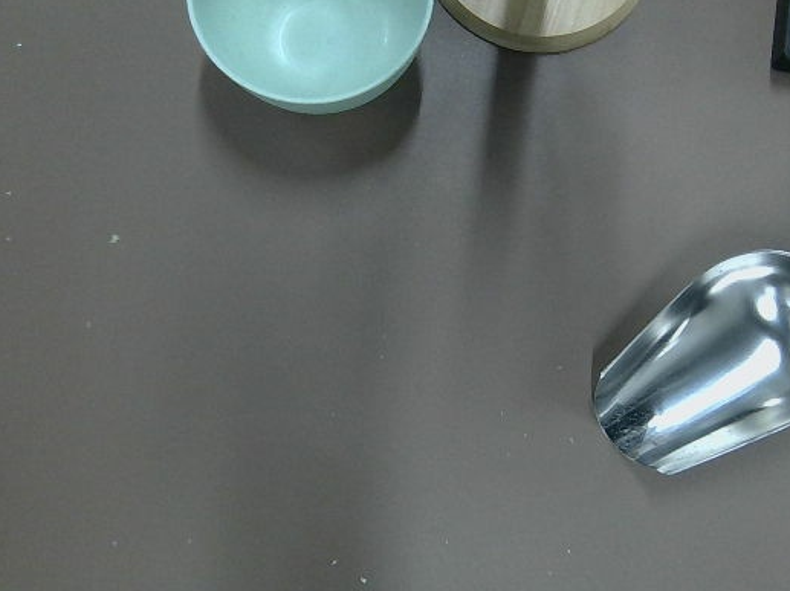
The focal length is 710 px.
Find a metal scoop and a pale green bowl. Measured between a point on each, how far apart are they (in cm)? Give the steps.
Metal scoop: pixel (752, 350), depth ≈ 40.4 cm
Pale green bowl: pixel (314, 28), depth ≈ 43.1 cm
Gap in the image plane ≈ 32.2 cm
Depth gap = 43.1 − 40.4 = 2.7 cm
Straight-line distance = √(gap in the image plane² + depth gap²) = √(32.2² + 2.7²) = 32.3 cm
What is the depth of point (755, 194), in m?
0.441
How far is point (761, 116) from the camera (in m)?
0.448
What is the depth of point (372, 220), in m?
0.428
